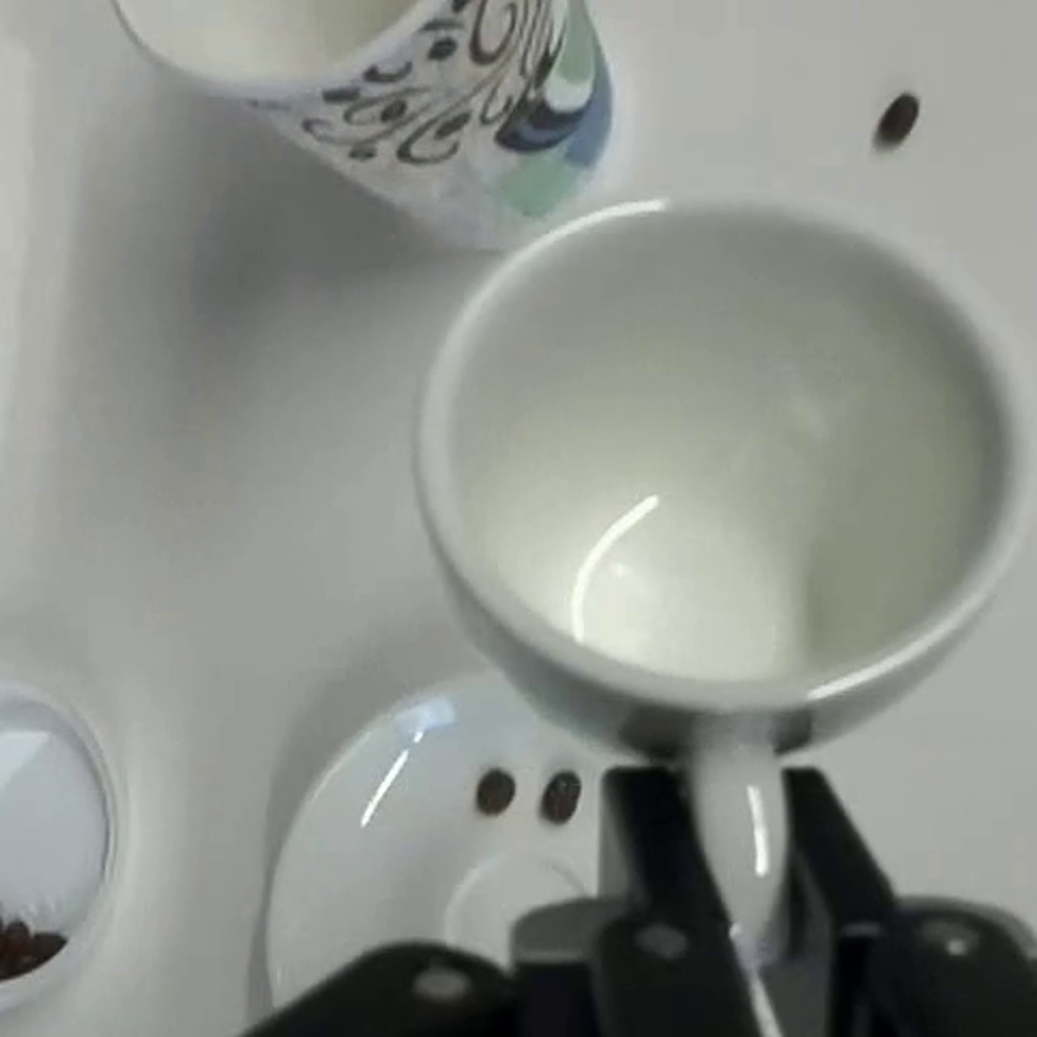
To drag the white tea cup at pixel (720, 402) toward the centre of the photo, which way should it be pulled, right or left? Return JSON.

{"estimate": "left"}

Which way does the white tea cup travel if it's shoved inward, toward the photo's middle, left or right? Return JSON.

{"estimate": "left"}

